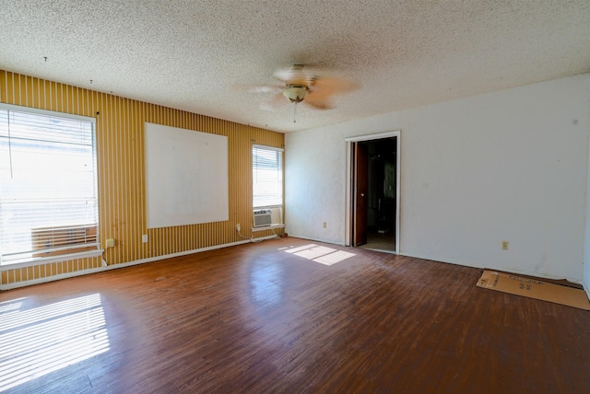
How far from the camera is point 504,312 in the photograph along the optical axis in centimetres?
254

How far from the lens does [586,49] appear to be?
8.46ft

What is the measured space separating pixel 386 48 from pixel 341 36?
51 cm

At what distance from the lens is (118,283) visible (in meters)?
3.36

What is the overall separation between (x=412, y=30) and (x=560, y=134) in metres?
2.59

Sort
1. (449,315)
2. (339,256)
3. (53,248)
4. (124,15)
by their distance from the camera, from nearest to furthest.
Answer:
1. (124,15)
2. (449,315)
3. (53,248)
4. (339,256)

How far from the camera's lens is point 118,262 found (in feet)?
13.1

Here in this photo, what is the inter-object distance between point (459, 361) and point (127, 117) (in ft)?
16.1

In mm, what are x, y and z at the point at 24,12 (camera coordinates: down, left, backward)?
(-1424, 2085, -2035)

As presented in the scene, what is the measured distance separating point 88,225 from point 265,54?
3.34 m

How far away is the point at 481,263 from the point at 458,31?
3156 millimetres

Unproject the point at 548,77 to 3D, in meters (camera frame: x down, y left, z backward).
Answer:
(-1.47, -3.11, -3.24)

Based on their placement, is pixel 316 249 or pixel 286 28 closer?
pixel 286 28

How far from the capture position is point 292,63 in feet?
9.37

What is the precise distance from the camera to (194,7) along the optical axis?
2.00m

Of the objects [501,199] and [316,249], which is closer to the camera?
[501,199]

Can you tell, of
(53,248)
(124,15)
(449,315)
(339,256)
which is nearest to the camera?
(124,15)

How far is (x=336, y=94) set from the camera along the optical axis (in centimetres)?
376

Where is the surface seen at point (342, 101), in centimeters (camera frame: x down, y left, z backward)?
(-148, -73, -409)

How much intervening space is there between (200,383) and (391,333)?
149 cm

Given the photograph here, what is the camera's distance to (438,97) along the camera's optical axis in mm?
3918

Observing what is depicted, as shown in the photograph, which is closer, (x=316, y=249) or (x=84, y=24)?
(x=84, y=24)

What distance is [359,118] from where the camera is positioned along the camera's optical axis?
16.7 feet
